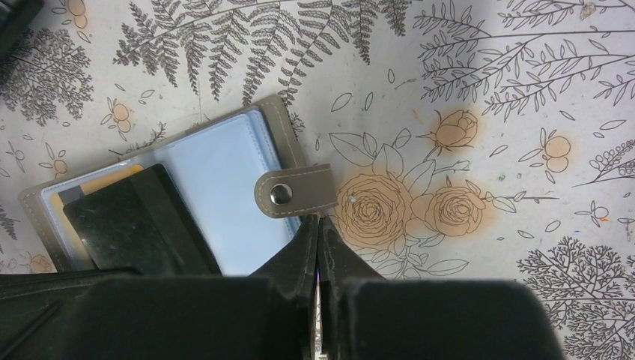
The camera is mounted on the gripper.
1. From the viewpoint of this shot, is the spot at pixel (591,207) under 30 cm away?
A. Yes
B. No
A
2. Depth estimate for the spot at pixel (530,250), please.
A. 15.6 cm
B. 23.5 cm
A
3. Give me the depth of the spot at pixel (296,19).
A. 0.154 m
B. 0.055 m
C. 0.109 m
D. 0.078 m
A
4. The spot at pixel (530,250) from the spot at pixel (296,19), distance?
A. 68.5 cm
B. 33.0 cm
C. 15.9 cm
C
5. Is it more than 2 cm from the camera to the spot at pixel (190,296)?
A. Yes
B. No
A
